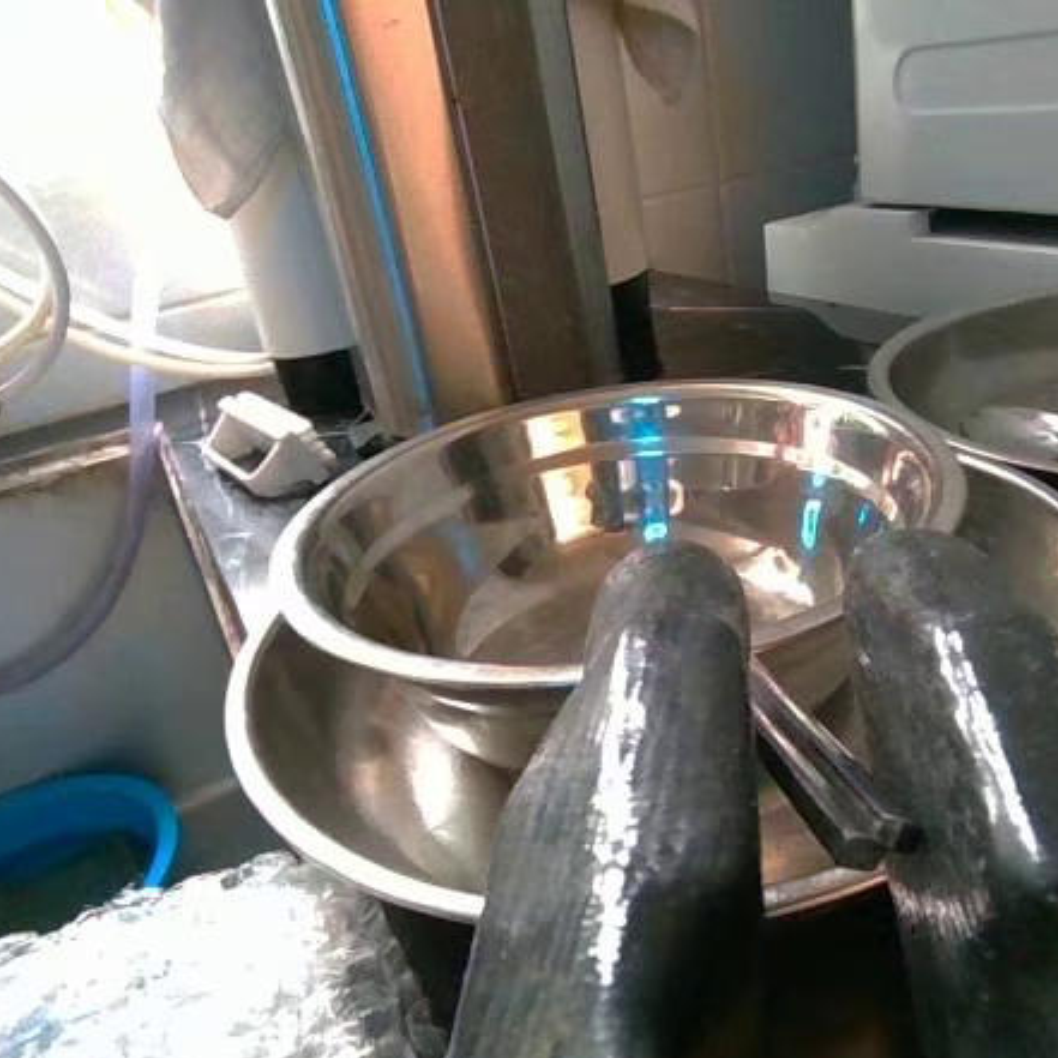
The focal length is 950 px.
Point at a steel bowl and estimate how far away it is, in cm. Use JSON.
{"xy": [447, 569], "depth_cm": 22.0}
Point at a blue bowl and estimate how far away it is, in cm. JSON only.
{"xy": [15, 833], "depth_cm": 48.5}
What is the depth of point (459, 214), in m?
0.34
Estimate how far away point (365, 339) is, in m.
0.36
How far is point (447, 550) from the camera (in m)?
0.22
